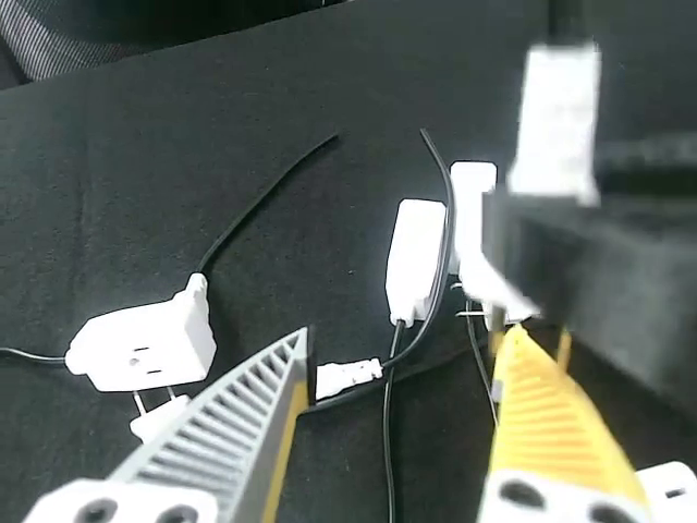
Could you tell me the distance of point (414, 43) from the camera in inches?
14.59

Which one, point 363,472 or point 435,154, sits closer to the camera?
point 363,472

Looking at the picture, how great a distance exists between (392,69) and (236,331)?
22.4 cm

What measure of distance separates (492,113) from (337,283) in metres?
0.158

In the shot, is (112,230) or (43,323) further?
(112,230)

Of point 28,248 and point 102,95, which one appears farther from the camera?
point 102,95

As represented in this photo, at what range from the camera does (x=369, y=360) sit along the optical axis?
0.727 feet

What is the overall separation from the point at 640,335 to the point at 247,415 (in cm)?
6.8

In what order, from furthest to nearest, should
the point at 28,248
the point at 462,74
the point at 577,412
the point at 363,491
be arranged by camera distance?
the point at 462,74, the point at 28,248, the point at 363,491, the point at 577,412

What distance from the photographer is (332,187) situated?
28.9 centimetres

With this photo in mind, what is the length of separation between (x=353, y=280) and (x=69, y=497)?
0.607ft

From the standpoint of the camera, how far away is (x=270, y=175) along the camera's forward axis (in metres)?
0.301

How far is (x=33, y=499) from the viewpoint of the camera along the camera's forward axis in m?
0.199

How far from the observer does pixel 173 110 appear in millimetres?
351

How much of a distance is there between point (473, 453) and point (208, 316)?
0.135 m

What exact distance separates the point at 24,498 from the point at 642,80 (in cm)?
40.5

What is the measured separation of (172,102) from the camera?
357 millimetres

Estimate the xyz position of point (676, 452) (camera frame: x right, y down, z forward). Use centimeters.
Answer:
(12.8, 7.4, 18.6)

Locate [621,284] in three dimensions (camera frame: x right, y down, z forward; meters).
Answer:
(0.043, 0.004, 0.075)

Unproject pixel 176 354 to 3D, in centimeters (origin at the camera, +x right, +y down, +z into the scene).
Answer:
(-6.5, 4.1, 20.3)

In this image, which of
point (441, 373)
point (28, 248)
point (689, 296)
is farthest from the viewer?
point (28, 248)

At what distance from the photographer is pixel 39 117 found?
0.363 meters

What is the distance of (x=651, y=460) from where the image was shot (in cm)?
18.5
